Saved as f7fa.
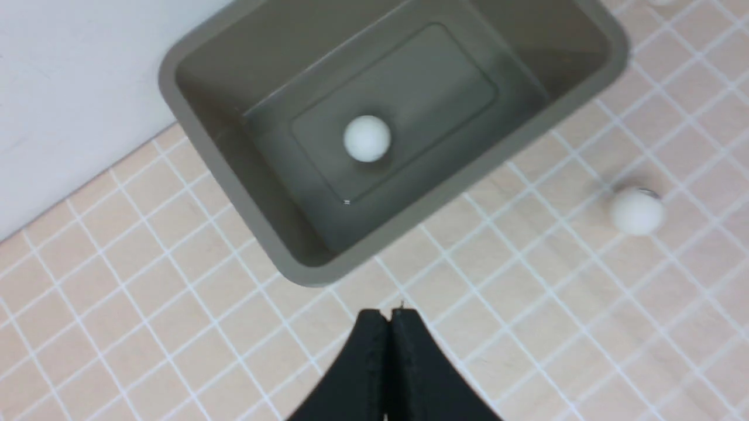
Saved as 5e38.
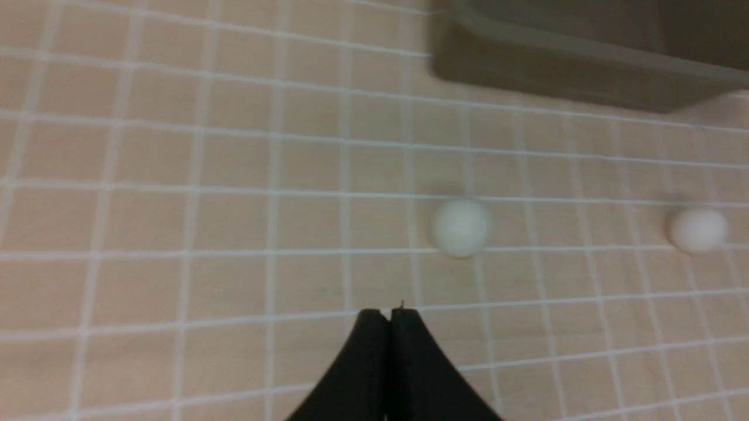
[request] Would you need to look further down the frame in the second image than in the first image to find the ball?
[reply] yes
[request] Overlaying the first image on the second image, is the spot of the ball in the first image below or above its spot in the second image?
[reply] above
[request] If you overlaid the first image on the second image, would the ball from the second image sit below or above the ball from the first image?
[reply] below
